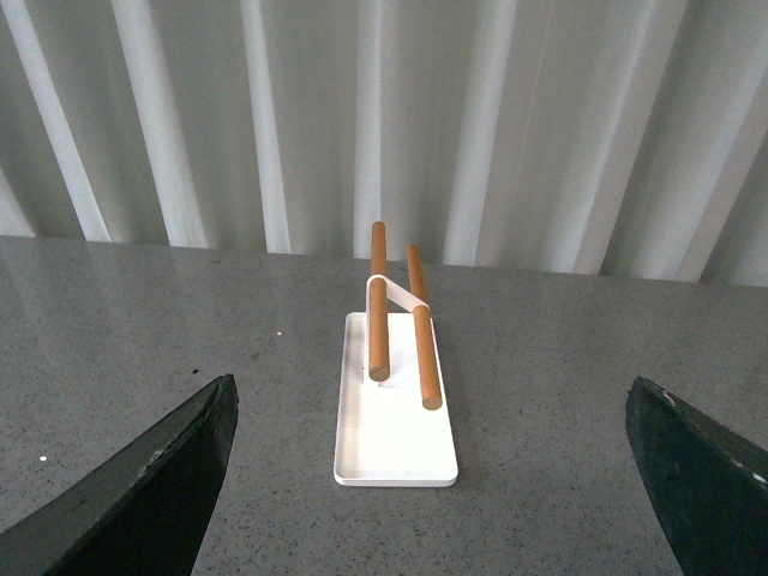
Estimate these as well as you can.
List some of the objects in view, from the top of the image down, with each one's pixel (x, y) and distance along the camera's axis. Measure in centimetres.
brown wooden rod: [378, 334], 35.7 cm
brown wooden rod: [431, 395], 35.1 cm
white tray: [385, 436], 44.7 cm

